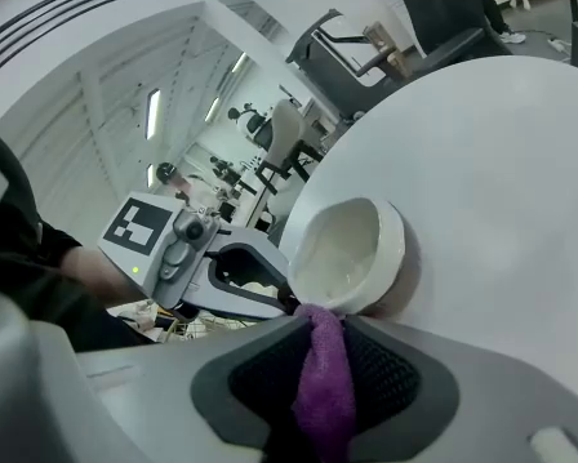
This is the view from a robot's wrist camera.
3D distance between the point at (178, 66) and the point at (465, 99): 434 cm.
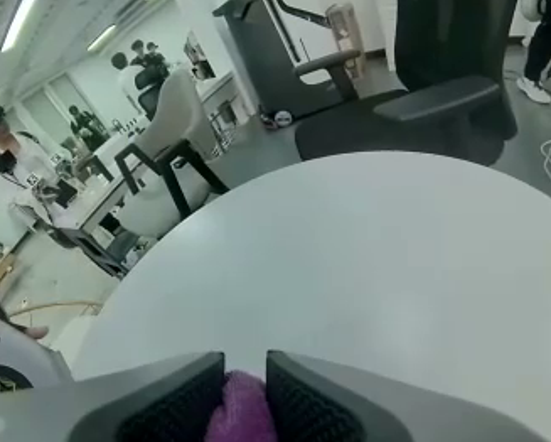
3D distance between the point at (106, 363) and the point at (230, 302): 15 cm.
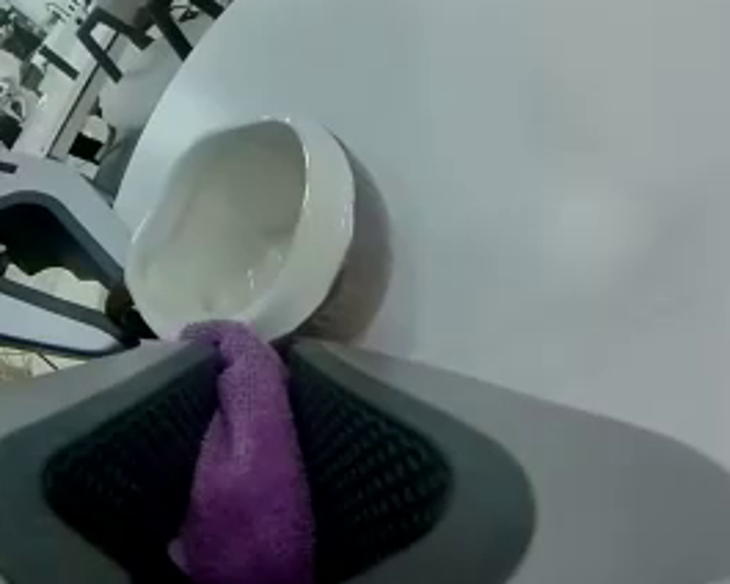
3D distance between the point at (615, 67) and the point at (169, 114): 34 cm.
